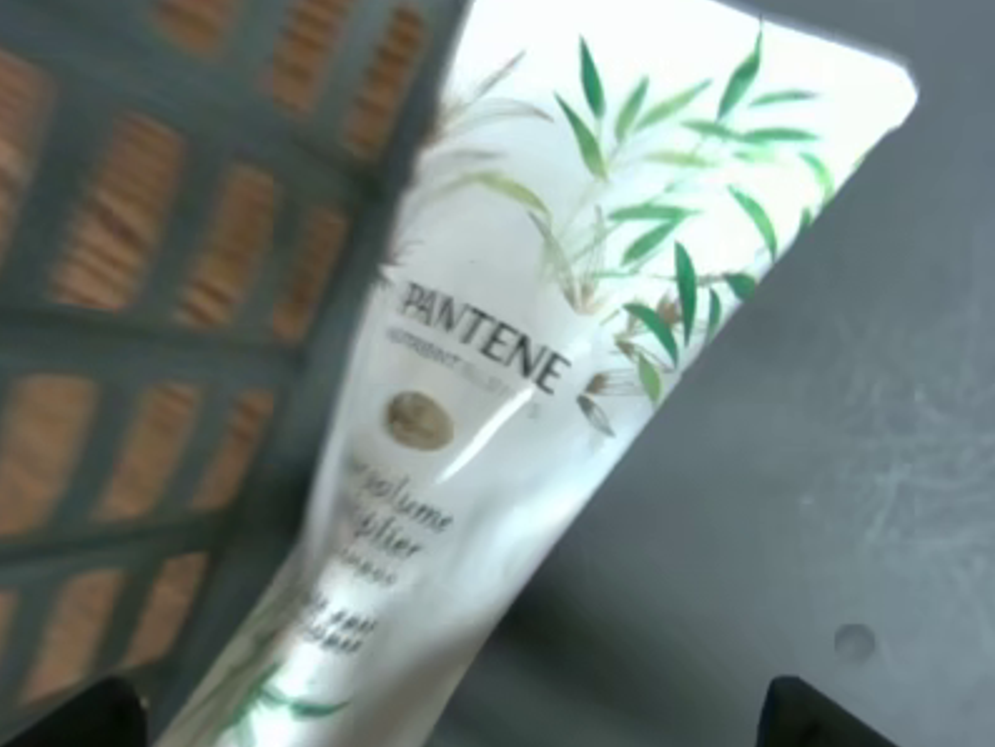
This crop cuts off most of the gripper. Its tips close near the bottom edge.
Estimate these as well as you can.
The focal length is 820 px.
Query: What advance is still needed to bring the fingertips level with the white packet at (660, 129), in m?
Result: About 0.073 m.
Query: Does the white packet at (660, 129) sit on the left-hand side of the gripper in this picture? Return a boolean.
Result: False
